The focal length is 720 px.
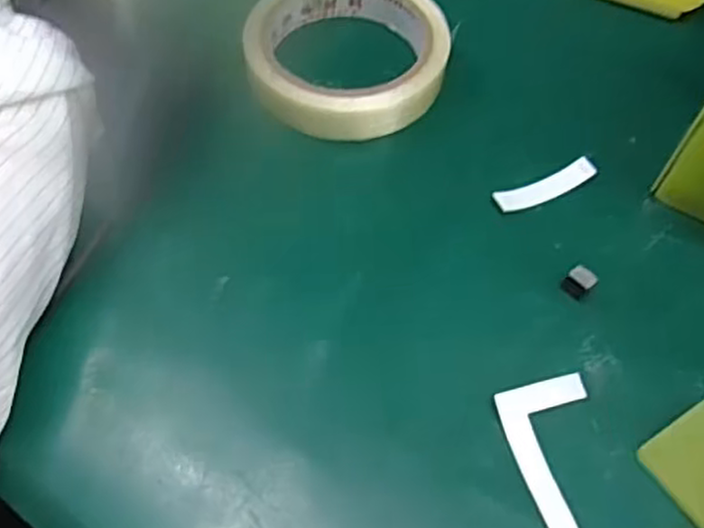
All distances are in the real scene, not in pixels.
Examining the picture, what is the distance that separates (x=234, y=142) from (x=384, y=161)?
0.069m

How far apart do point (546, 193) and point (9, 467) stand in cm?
24.8

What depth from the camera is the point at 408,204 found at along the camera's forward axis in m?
0.323

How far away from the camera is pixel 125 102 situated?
1.041 feet

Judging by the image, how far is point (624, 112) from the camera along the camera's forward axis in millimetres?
366

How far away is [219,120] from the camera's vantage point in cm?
33.2

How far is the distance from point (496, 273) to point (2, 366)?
19.5cm

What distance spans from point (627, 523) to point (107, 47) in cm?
28.0

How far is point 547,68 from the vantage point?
381 mm

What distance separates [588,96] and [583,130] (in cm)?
2.4

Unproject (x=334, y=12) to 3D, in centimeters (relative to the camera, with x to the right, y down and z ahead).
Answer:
(-1.1, -13.4, 39.0)

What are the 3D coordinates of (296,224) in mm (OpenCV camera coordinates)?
(-26, -17, 318)

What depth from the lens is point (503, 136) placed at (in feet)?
1.156

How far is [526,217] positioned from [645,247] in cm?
5.0

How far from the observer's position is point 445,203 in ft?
1.067

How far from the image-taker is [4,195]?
0.244 m

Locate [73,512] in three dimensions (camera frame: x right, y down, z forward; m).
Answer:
(-0.098, 0.087, 0.245)

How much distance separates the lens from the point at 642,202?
331 mm
